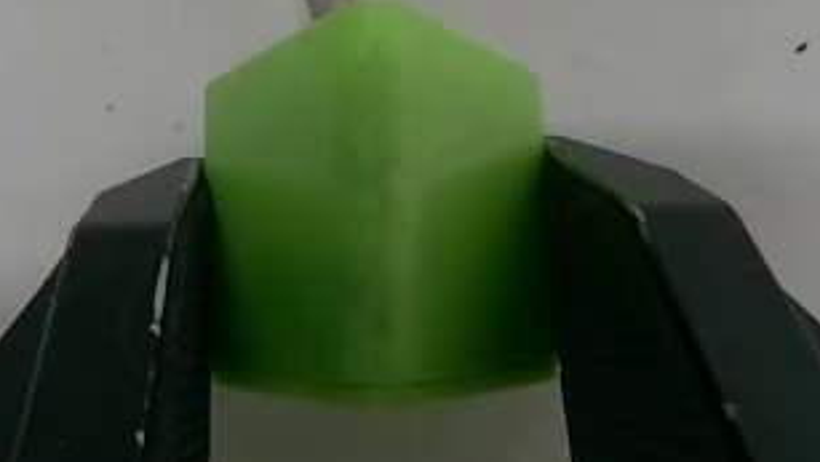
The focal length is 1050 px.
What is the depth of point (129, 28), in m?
0.104
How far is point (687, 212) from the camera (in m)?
0.073
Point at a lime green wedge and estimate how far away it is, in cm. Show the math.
Location: (375, 148)
Endpoints: (365, 4), (385, 401)
Size in the image = √((385 - 365)² + (401 - 4)²) = 398 px
Actual size ≈ 3.0 cm
Depth = focal length × actual size / size in the image = 1050 × 3.0 / 398 = 7.9 cm
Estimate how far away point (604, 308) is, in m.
0.076
